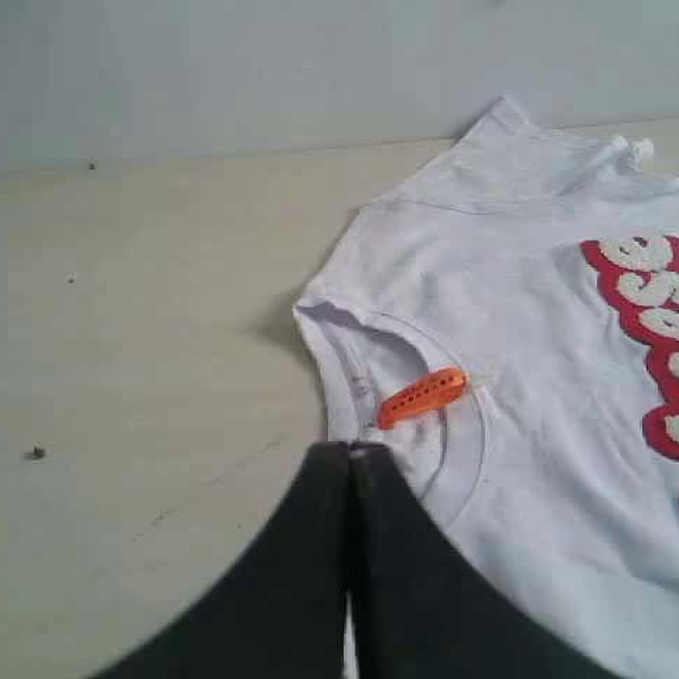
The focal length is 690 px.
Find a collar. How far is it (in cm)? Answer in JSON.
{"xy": [464, 442], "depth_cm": 34.8}
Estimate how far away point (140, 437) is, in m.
0.37
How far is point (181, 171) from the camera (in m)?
0.64
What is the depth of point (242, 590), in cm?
7.3
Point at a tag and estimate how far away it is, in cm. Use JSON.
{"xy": [422, 398], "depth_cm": 35.8}
